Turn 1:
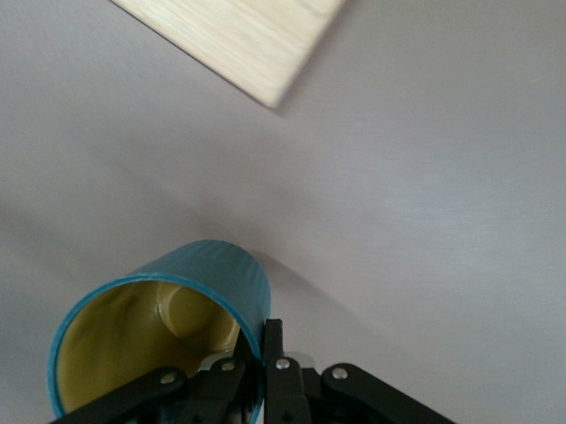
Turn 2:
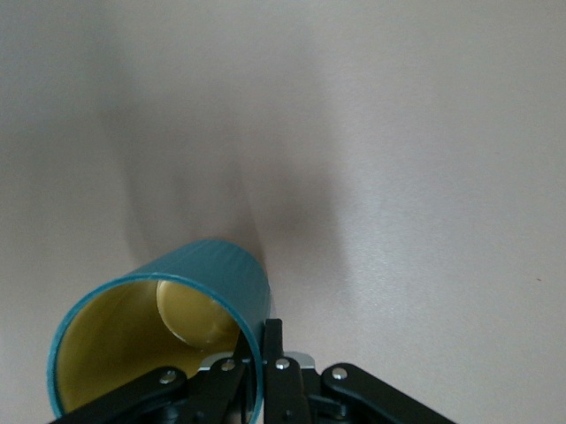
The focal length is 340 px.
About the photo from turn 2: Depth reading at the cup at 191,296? about 8.3 in
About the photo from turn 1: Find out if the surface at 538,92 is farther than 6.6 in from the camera yes
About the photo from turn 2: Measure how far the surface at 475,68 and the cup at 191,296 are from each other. about 8.7 in
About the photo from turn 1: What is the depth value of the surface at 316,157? about 9.2 in
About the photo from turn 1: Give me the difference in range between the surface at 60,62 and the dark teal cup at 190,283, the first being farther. about 4.4 in
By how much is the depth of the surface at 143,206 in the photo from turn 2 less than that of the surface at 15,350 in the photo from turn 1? 1.6 in
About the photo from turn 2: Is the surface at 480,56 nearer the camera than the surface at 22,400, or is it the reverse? the surface at 480,56
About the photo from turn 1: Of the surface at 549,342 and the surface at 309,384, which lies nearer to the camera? the surface at 309,384
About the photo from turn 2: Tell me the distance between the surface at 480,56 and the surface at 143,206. about 9.1 in
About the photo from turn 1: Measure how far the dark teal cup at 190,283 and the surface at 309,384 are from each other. about 2.1 in
